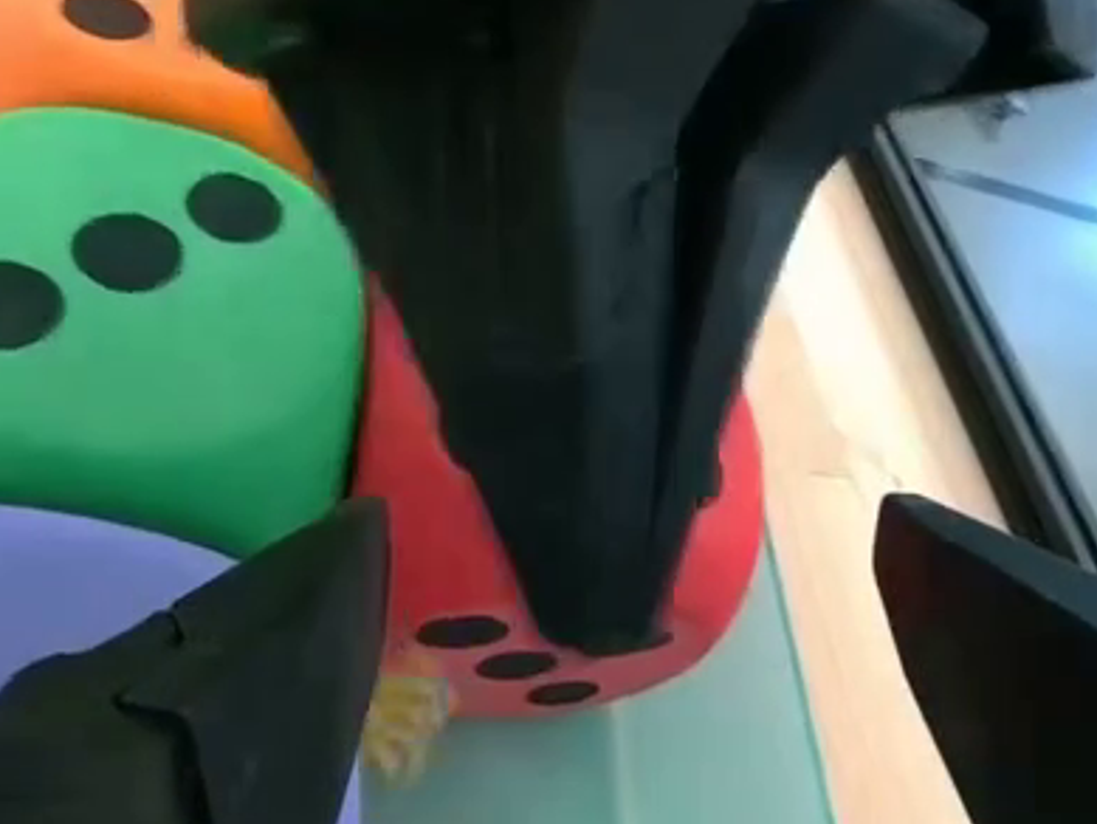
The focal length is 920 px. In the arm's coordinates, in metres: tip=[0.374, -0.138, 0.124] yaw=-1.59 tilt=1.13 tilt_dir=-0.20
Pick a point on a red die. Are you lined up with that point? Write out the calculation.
Red die: pixel (461, 622)
Going straight down, the gripper lands at: (632, 538)
Offset right in the picture: about -0.004 m
Offset up in the picture: about 0.015 m (measured in the arm's xy plane; from this camera angle, the point appears below the landing spot)
Picture right, in the arm's axes = (cos(yaw), sin(yaw)) = (cos(-1.59), sin(-1.59)) = (-0.019, -1.000)
Picture up, in the arm's axes = (-sin(yaw), cos(yaw)) = (1.000, -0.019)
Move = offset right * picture right + offset up * picture up = -0.004 * (-0.019, -1.000) + 0.015 * (1.000, -0.019) = (0.015, 0.004) m
New position = tip + move = (0.374, -0.138) + (0.015, 0.004) = (0.389, -0.134) m
Length of the move = sqrt(0.015^2 + 0.004^2) = 0.016 m
Lined up (within 0.02 m)? 0.016 < 0.02, so yes
